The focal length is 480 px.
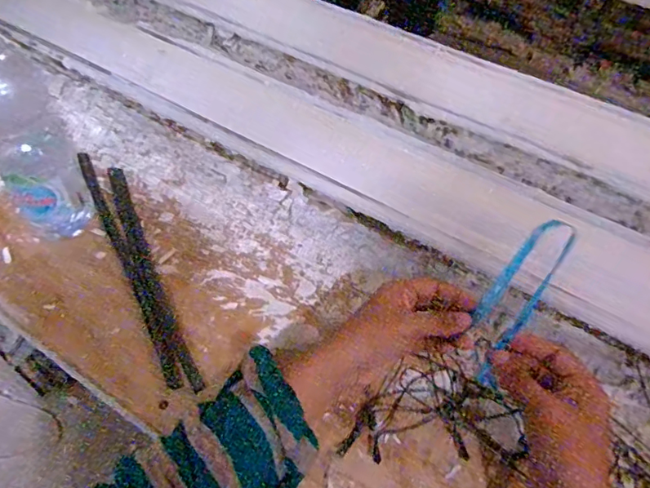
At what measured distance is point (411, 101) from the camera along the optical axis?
627mm

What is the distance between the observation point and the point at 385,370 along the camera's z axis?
0.441 m

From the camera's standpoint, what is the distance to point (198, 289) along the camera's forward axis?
47.9 cm

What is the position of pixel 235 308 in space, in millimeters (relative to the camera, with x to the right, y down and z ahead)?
(-88, 63, 470)

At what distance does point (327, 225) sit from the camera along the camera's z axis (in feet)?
1.765

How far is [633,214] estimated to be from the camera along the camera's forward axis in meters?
0.576

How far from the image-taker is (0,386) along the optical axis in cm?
115.1

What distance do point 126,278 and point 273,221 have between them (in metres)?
0.166

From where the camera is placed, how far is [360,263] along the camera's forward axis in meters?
0.517

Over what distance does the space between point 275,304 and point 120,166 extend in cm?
26.2

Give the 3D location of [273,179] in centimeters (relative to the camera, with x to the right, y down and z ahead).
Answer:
(-6.1, -7.6, 57.2)

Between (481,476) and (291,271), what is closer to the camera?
(481,476)

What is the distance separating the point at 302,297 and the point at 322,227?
0.091 meters

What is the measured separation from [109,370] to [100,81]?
1.248 ft

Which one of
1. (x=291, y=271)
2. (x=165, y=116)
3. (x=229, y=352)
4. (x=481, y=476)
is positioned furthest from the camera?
(x=165, y=116)

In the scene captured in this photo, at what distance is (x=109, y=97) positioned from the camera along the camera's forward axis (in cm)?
62.4

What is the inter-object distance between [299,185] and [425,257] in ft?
0.524

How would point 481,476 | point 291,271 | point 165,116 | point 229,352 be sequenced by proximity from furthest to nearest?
1. point 165,116
2. point 291,271
3. point 229,352
4. point 481,476

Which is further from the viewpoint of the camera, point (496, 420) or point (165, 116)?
point (165, 116)

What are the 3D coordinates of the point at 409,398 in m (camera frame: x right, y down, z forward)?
(0.074, 0.136, 0.431)

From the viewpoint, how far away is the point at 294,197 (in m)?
0.544

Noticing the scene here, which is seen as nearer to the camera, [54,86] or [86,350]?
[86,350]

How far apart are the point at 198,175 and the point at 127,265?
0.141m
